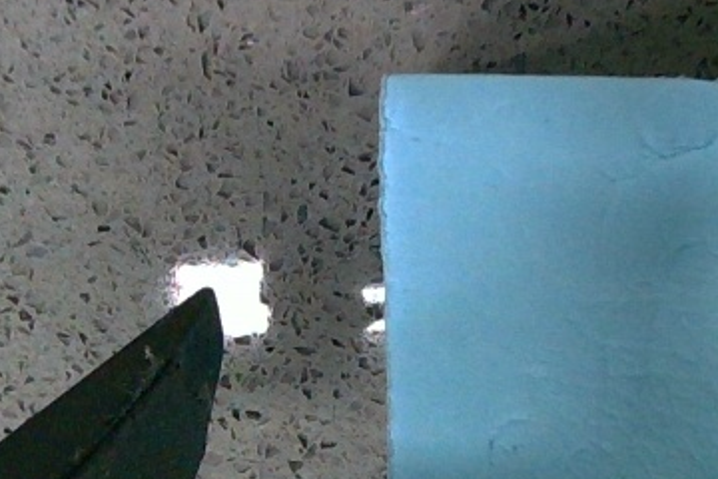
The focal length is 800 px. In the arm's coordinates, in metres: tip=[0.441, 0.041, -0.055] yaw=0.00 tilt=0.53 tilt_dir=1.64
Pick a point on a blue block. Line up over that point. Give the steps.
Blue block: pixel (651, 276)
Going straight down, the gripper lands at: (530, 309)
Offset right in the picture ≈ 0.012 m
Offset up in the picture ≈ 0.007 m
Picture right, in the arm's axes = (cos(yaw), sin(yaw)) = (cos(0.00), sin(0.00)) = (1.000, 0.000)
Picture up, in the arm's axes = (-sin(yaw), cos(yaw)) = (0.000, 1.000)
Move = offset right × picture right + offset up × picture up = 0.012 × (1.000, 0.000) + 0.007 × (0.000, 1.000) = (0.012, 0.007) m
New position = tip + move = (0.441, 0.041) + (0.012, 0.007) = (0.453, 0.048) m
Distance to move = √(0.012² + 0.007²) = 0.014 m
Lined up already (within 0.02 m)? 0.014 < 0.02, so yes
